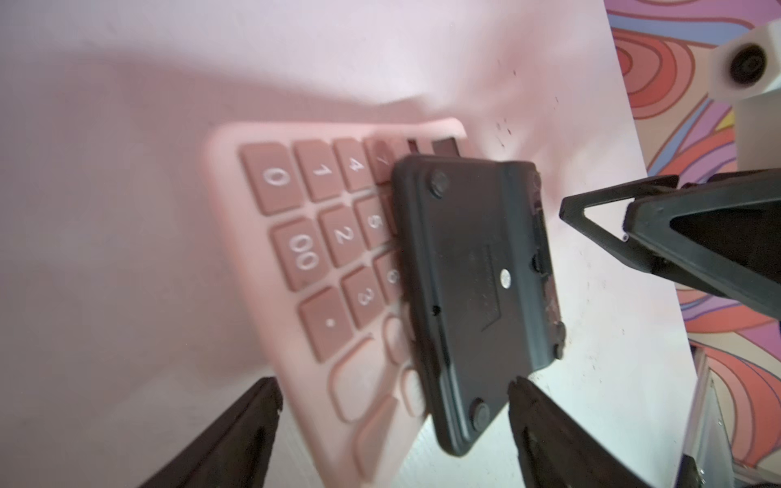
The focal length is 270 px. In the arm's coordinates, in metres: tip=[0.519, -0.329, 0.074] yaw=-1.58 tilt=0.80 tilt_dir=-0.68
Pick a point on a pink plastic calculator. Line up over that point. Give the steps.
Pink plastic calculator: at (304, 253)
Going straight down, the gripper lands at: (390, 393)
Gap right in the picture ≈ -0.031 m
Gap up in the picture ≈ 0.045 m
Picture right, in the arm's axes = (cos(yaw), sin(yaw)) = (cos(-1.58), sin(-1.58)) = (-0.009, -1.000)
Picture up, in the arm's axes = (-sin(yaw), cos(yaw)) = (1.000, -0.009)
Move = gap right * picture right + gap up * picture up = -0.031 * (-0.009, -1.000) + 0.045 * (1.000, -0.009) = (0.045, 0.031) m
Goal = tip + move = (0.519, -0.329) + (0.045, 0.031) = (0.564, -0.298) m
Length of the move = sqrt(0.045^2 + 0.031^2) = 0.055 m
Lined up already (within 0.02 m)? 0.055 >= 0.02, so no
